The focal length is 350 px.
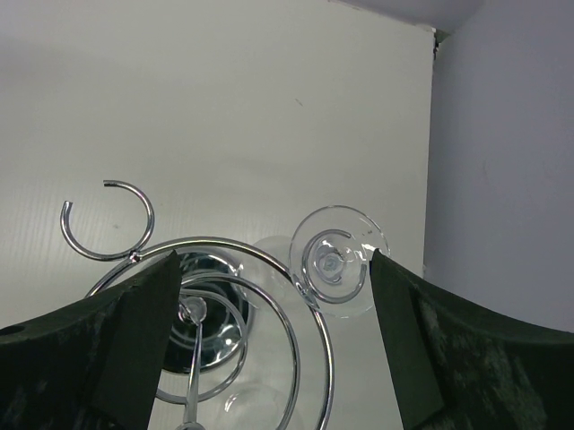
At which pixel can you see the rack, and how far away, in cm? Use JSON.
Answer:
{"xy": [108, 219], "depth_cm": 40.6}

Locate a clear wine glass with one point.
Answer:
(340,260)

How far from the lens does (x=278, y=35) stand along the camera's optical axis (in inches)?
19.51

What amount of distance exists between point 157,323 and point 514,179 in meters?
0.43

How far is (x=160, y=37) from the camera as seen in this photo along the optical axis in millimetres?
453

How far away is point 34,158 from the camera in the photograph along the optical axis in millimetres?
397

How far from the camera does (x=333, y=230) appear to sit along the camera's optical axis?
22.8 cm

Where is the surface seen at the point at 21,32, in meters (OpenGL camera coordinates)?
(-0.318, 0.218, -0.412)

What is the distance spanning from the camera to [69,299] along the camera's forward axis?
1.262 ft

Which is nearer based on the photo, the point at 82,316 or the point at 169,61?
the point at 82,316

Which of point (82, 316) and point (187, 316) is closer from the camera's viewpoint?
point (82, 316)

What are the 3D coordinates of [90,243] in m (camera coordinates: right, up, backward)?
(-0.227, -0.030, -0.398)

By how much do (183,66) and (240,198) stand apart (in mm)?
188

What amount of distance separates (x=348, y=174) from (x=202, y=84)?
0.23 metres

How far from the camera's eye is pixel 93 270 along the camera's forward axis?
1.294 ft

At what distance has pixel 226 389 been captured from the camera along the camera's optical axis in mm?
412

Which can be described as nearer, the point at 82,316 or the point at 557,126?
the point at 82,316

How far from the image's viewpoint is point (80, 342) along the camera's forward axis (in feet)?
0.26

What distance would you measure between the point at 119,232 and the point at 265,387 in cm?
25.2
